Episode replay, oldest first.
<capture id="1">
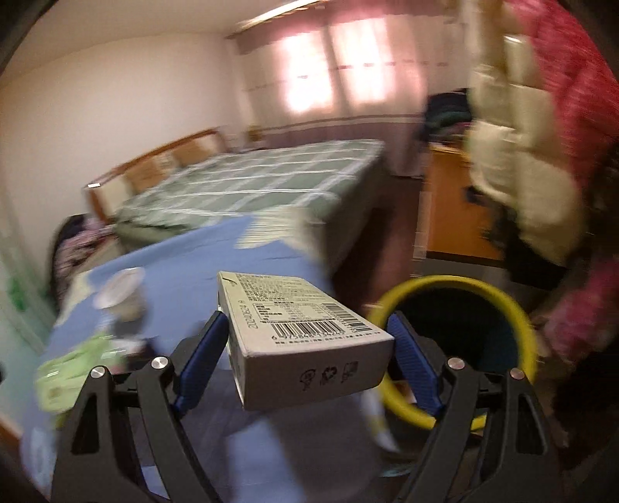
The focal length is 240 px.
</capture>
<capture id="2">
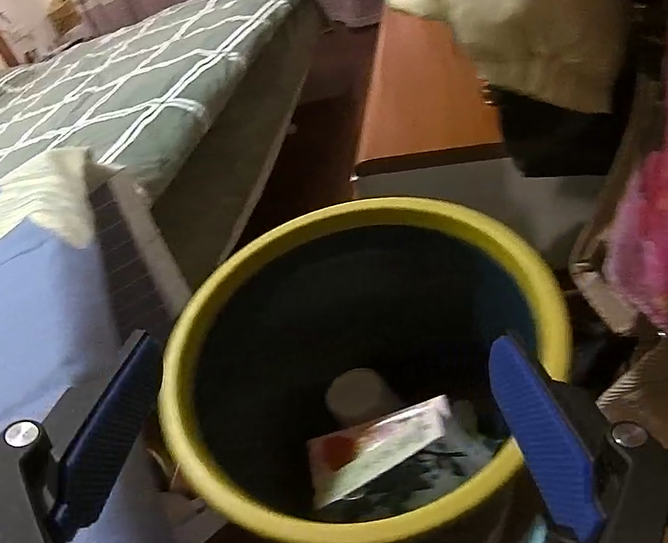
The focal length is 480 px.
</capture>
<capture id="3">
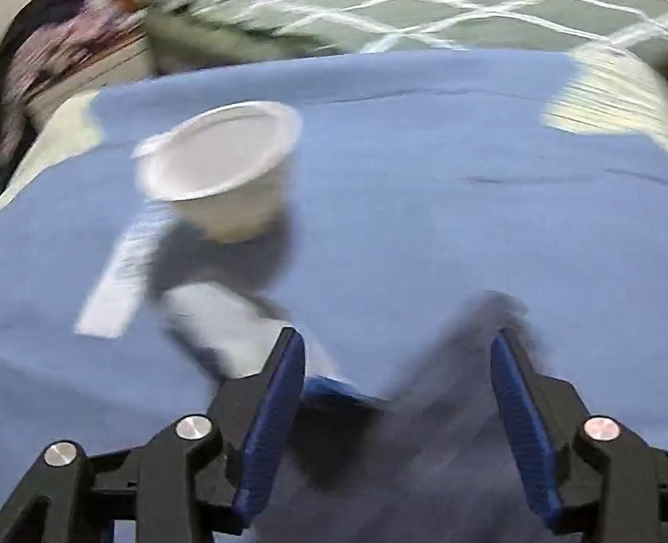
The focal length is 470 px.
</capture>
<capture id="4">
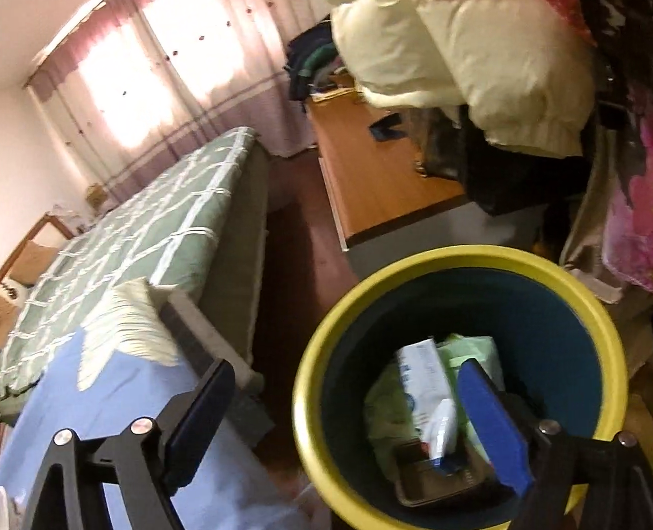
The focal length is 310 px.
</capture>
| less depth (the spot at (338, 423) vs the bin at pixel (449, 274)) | the spot at (338, 423) |
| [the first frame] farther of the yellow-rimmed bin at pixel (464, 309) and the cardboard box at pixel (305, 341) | the yellow-rimmed bin |
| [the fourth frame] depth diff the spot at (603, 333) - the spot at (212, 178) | -106 centimetres |
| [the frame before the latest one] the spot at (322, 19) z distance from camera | 109 centimetres |
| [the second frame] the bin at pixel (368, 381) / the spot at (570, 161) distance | 25 centimetres |
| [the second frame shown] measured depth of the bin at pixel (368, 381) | 41 centimetres |
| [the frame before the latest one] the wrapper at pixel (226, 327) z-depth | 20 centimetres |
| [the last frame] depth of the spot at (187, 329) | 41 centimetres |
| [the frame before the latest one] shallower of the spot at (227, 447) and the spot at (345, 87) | the spot at (227, 447) |
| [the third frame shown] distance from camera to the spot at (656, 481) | 5 centimetres |
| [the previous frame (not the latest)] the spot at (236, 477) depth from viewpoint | 7 centimetres |
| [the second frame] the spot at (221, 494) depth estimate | 21 centimetres |
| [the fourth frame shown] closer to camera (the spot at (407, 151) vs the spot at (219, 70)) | the spot at (407, 151) |
